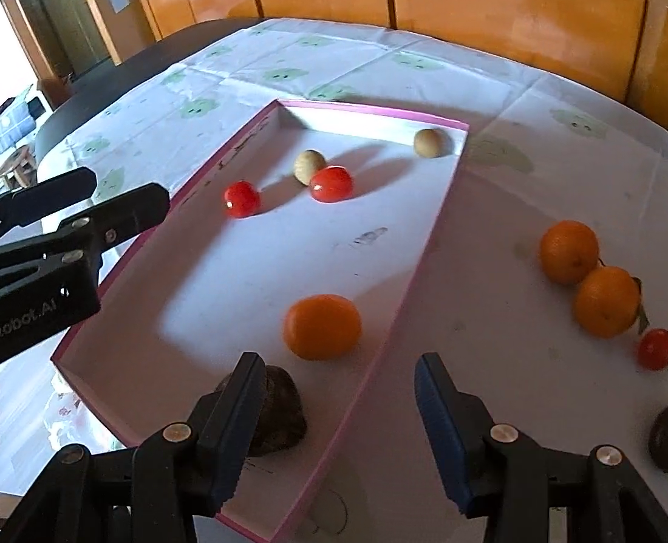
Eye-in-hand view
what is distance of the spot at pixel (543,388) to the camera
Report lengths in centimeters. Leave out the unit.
17.3
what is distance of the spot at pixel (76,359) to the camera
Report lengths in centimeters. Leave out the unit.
20.9
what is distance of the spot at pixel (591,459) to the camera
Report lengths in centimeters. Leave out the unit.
6.2
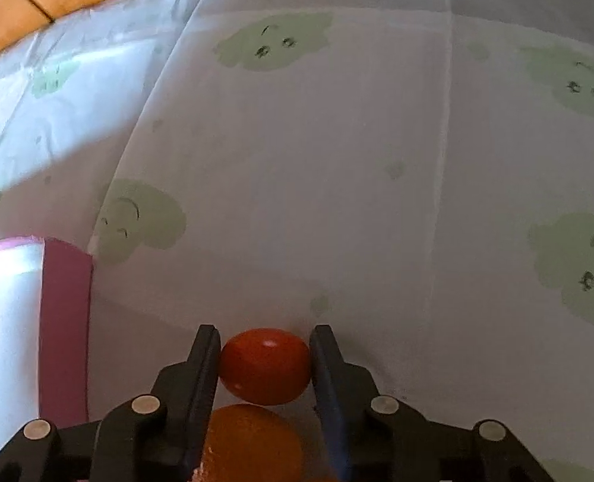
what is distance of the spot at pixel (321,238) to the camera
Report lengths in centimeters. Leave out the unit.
14.0
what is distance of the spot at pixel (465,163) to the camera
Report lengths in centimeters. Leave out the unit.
13.4
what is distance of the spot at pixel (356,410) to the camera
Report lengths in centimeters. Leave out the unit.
7.6
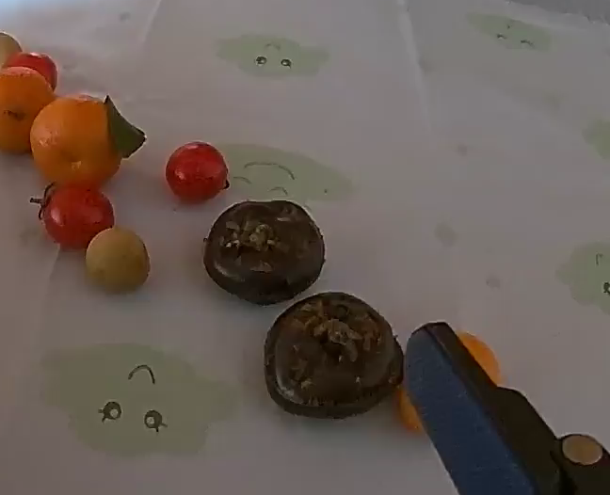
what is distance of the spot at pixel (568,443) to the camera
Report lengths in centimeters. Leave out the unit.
8.0
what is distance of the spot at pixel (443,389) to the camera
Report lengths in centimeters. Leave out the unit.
10.3
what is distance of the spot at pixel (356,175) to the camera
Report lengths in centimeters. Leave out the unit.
27.9
